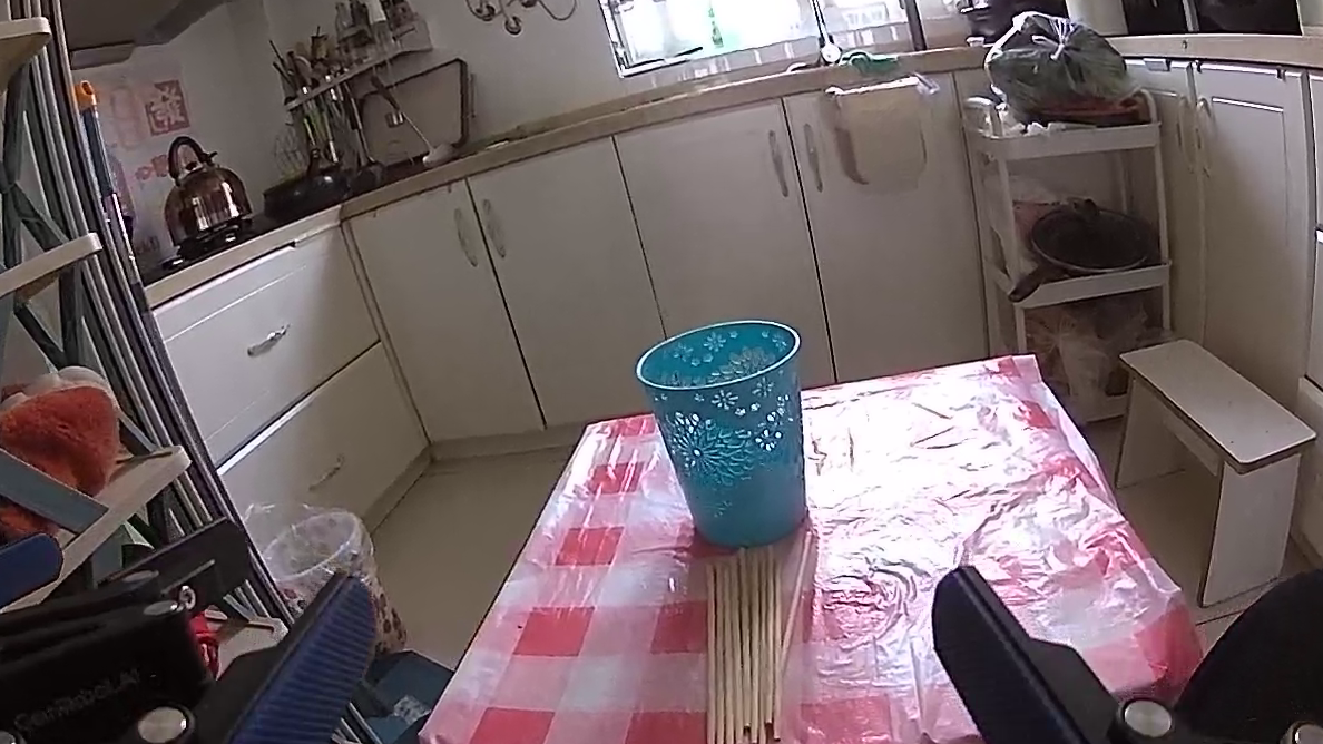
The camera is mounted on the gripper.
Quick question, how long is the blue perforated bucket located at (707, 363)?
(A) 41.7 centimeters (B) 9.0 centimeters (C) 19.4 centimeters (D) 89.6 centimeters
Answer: (C) 19.4 centimeters
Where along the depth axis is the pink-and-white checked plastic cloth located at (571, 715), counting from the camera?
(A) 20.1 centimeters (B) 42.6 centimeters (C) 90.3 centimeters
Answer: (B) 42.6 centimeters
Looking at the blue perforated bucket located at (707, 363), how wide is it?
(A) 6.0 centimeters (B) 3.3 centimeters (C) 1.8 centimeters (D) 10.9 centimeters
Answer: (D) 10.9 centimeters
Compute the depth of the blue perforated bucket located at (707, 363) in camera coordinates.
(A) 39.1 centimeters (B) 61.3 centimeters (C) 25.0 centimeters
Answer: (B) 61.3 centimeters
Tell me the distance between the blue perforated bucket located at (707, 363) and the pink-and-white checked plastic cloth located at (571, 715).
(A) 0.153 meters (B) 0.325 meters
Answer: (B) 0.325 meters
